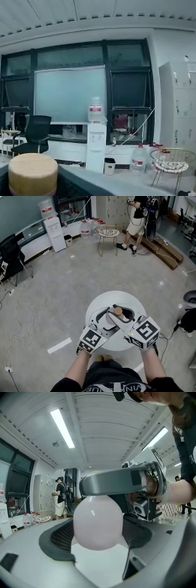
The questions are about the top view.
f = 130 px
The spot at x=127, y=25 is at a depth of 2.57 meters.
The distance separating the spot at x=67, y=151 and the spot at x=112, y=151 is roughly 0.84 meters.
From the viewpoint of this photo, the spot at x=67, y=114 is 2.71 meters away.
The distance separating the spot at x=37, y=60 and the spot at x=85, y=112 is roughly 1.67 meters.
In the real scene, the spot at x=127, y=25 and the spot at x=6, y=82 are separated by 3.08 meters, point to point.
